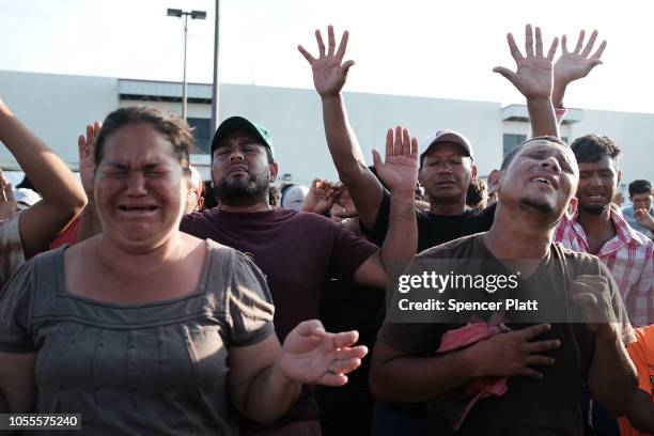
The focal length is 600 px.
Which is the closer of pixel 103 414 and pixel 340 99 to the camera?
pixel 103 414

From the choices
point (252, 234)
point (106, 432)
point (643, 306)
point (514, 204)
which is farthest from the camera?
point (643, 306)

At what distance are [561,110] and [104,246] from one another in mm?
2914

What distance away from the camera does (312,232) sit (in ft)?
8.92

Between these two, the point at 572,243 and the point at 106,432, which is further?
the point at 572,243

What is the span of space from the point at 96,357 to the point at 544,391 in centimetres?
142

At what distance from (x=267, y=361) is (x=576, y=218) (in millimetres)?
2392

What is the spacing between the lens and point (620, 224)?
345 centimetres

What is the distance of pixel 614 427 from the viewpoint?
8.94 feet

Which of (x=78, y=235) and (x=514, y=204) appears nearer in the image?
(x=514, y=204)

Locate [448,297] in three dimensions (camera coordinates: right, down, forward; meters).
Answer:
(0.43, 0.28, 2.14)

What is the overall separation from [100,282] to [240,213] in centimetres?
111

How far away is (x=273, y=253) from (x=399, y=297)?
0.64 metres

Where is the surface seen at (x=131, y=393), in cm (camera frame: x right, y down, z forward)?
(-54, 49, 166)

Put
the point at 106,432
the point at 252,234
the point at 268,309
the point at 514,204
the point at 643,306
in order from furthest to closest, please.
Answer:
1. the point at 643,306
2. the point at 252,234
3. the point at 514,204
4. the point at 268,309
5. the point at 106,432

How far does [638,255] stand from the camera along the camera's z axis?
10.7 feet

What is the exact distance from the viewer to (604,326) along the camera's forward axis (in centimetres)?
198

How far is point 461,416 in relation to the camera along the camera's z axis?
1999 millimetres

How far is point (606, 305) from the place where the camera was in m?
1.96

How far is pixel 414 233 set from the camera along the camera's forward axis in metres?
2.69

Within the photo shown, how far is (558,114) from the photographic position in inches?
144

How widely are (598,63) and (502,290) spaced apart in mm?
2397

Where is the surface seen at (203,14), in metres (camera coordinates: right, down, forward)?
(-3.37, -5.55, 16.31)
